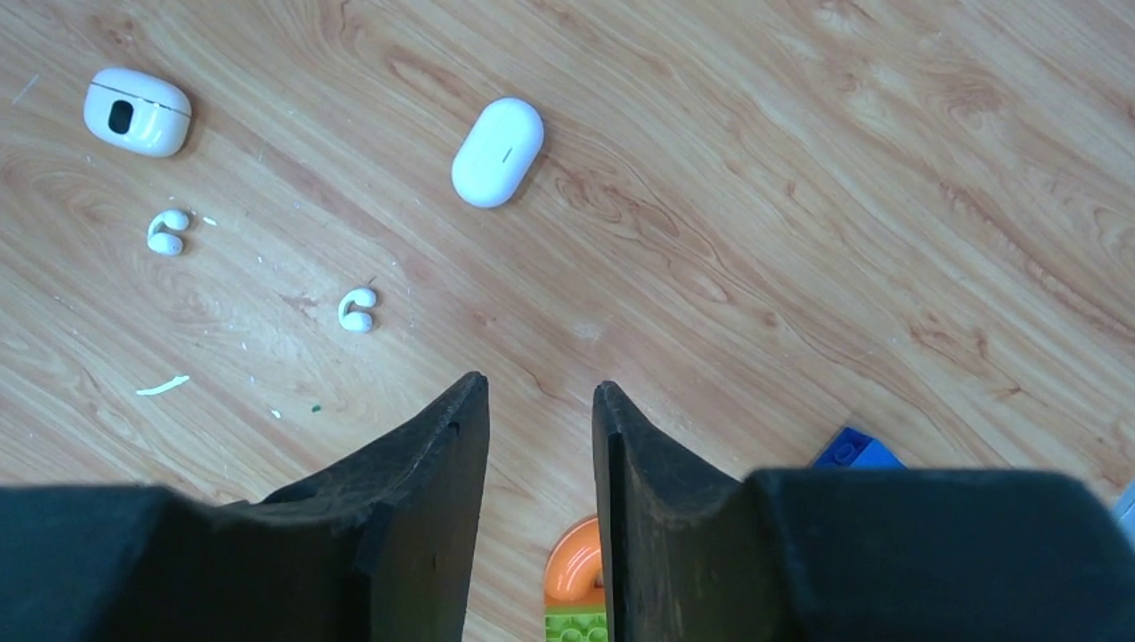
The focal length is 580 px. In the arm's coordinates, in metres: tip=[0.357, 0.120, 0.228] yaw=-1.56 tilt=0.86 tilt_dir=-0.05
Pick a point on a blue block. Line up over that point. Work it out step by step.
Blue block: at (857, 451)
Going straight down, the gripper lands at: (534, 341)
Error right in the picture ≈ 0.193 m
Error up in the picture ≈ -0.066 m
Picture right, in the arm's axes = (cos(yaw), sin(yaw)) = (cos(-1.56), sin(-1.56)) = (0.011, -1.000)
Picture up, in the arm's axes = (-sin(yaw), cos(yaw)) = (1.000, 0.011)
Move = error right * picture right + error up * picture up = 0.193 * (0.011, -1.000) + (-0.066) * (1.000, 0.011) = (-0.064, -0.194) m
Target = tip + move = (0.357, 0.120) + (-0.064, -0.194) = (0.293, -0.074) m
Distance to move = sqrt((-0.064)^2 + (-0.194)^2) = 0.204 m
Lined up before the move (within 0.02 m)? 0.204 >= 0.02, so no
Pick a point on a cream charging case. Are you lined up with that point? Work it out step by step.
Cream charging case: at (135, 110)
Going straight down, the gripper lands at: (534, 341)
Error right in the picture ≈ -0.226 m
Error up in the picture ≈ 0.135 m
Picture right, in the arm's axes = (cos(yaw), sin(yaw)) = (cos(-1.56), sin(-1.56)) = (0.011, -1.000)
Picture up, in the arm's axes = (-sin(yaw), cos(yaw)) = (1.000, 0.011)
Move = error right * picture right + error up * picture up = -0.226 * (0.011, -1.000) + 0.135 * (1.000, 0.011) = (0.133, 0.227) m
Target = tip + move = (0.357, 0.120) + (0.133, 0.227) = (0.490, 0.347) m
Distance to move = sqrt(0.133^2 + 0.227^2) = 0.263 m
Lined up (within 0.02 m)? 0.263 >= 0.02, so no
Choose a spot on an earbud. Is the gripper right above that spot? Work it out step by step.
Earbud: at (171, 220)
Going straight down, the gripper lands at: (534, 341)
Error right in the picture ≈ -0.216 m
Error up in the picture ≈ 0.075 m
Picture right, in the arm's axes = (cos(yaw), sin(yaw)) = (cos(-1.56), sin(-1.56)) = (0.011, -1.000)
Picture up, in the arm's axes = (-sin(yaw), cos(yaw)) = (1.000, 0.011)
Move = error right * picture right + error up * picture up = -0.216 * (0.011, -1.000) + 0.075 * (1.000, 0.011) = (0.073, 0.217) m
Target = tip + move = (0.357, 0.120) + (0.073, 0.217) = (0.430, 0.337) m
Distance to move = sqrt(0.073^2 + 0.217^2) = 0.229 m
Lined up (within 0.02 m)? 0.229 >= 0.02, so no
